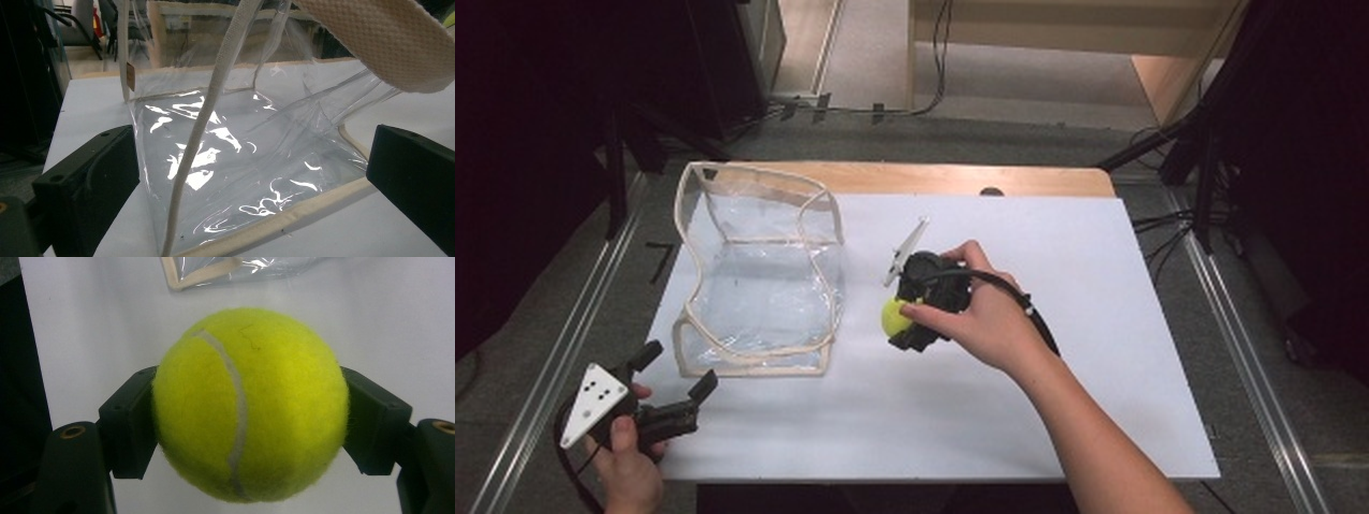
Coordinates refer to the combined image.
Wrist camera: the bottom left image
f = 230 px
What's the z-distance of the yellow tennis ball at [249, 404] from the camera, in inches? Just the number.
2.5
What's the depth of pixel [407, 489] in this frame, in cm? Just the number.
6.6
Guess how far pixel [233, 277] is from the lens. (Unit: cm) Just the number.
22.0
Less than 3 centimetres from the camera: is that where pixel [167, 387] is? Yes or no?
no
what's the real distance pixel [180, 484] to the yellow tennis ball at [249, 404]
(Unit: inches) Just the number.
6.6
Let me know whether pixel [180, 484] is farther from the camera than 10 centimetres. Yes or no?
yes
